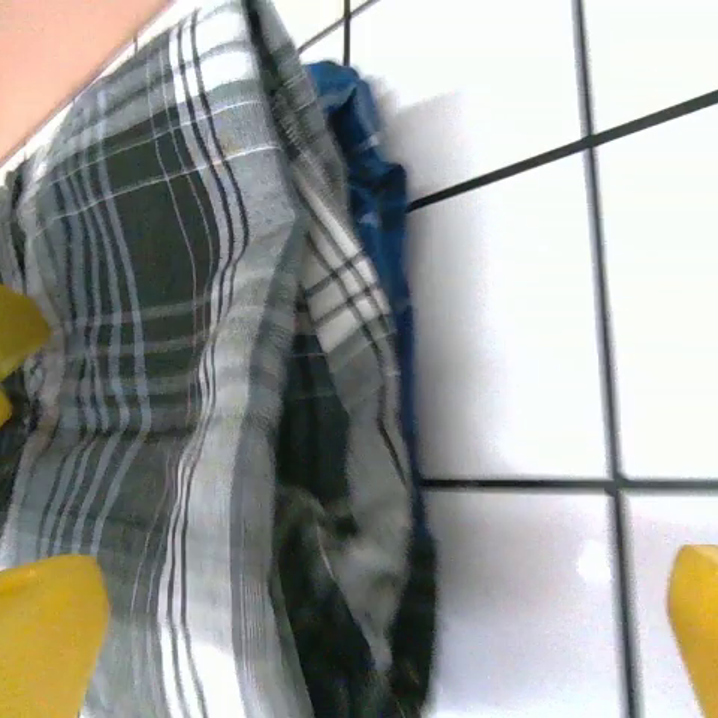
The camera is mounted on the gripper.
<question>Determine the axial distance between the fingertips and the bright blue shirt seen at [370, 165].</question>
<answer>About 0.156 m, forward only.</answer>
<question>In gripper terms, how much left/right and up/down until the tool tip points at the bright blue shirt seen at [370, 165]?</question>
<answer>Just 0.003 m left and 0.042 m up.</answer>
